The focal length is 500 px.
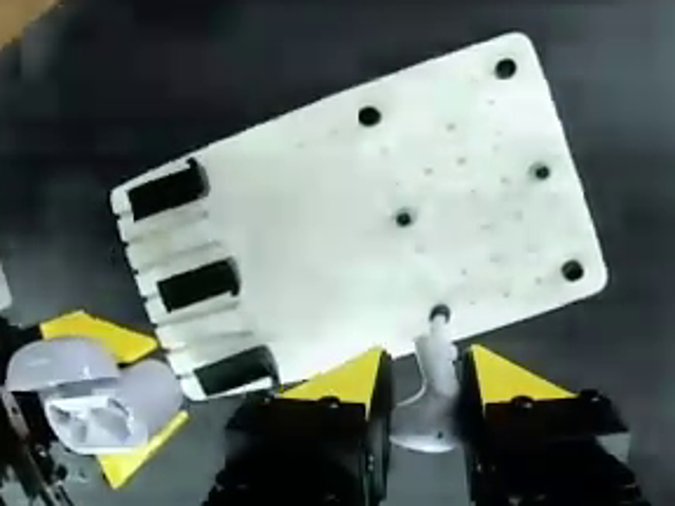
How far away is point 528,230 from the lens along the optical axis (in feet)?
0.865

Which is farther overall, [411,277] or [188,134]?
[188,134]

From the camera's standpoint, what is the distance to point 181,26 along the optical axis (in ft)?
0.999

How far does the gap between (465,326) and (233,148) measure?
177 millimetres

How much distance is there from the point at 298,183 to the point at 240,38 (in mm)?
103

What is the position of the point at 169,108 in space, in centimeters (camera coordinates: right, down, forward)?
(-11.8, -9.3, 31.7)

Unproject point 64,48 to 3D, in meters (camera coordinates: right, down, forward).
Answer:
(-0.232, -0.151, 0.336)

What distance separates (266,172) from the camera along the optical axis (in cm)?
29.8

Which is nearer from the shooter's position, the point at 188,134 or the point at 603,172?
the point at 603,172

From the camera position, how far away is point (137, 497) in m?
0.404

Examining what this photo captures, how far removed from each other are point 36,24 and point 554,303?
1.502 ft

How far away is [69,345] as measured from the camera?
5.24 inches

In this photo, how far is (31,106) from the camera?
0.355m

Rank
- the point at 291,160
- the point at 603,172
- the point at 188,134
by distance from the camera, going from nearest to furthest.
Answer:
the point at 603,172, the point at 291,160, the point at 188,134

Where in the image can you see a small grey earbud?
(420,408)

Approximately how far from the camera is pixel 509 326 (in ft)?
0.930

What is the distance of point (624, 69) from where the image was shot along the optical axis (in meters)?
0.236

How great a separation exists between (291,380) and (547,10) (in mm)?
280
